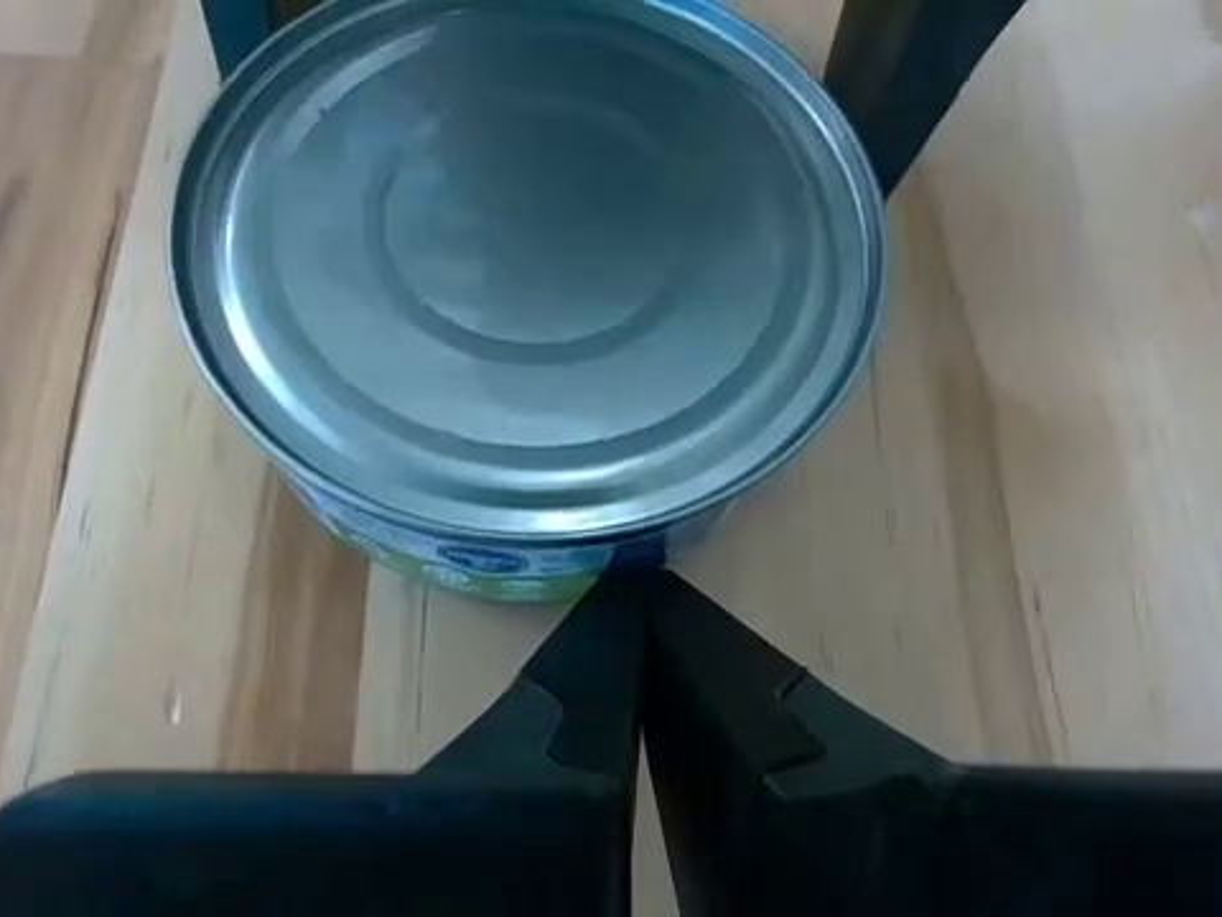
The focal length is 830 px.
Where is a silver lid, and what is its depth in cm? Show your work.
Location: (530, 233)
Edge pixels: (174, 270), (882, 270)
Size in pixels = 882 - 174 = 708 px
True size ~ 8.1 cm
Depth = focal length * true size / size in pixels = 830 * 8.1 / 708 = 9.5 cm
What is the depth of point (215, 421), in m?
0.13
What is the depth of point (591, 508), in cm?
8.7
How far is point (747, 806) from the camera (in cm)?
6.2
